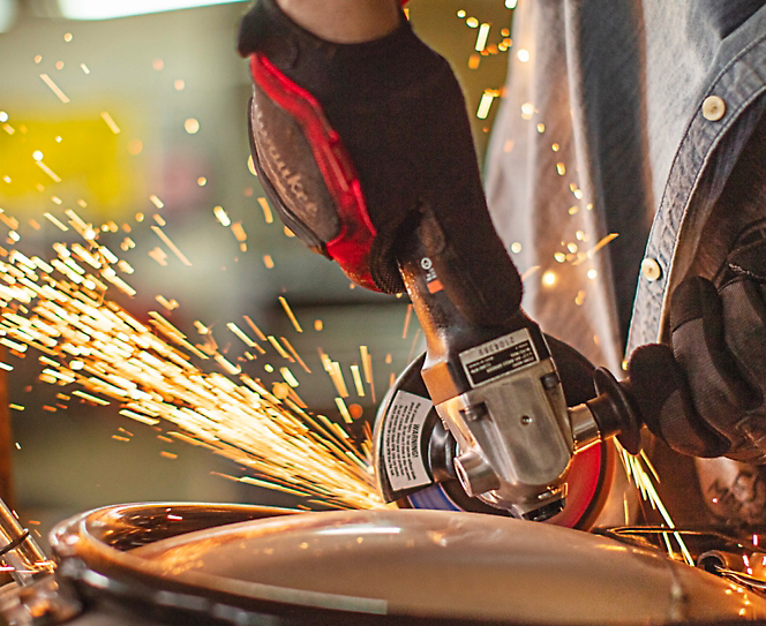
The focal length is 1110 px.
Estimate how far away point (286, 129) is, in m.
0.502
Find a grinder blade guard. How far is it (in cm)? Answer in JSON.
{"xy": [436, 450], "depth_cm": 59.2}
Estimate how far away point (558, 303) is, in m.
0.724
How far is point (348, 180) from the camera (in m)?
0.495
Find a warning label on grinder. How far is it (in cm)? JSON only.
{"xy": [405, 440], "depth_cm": 60.2}
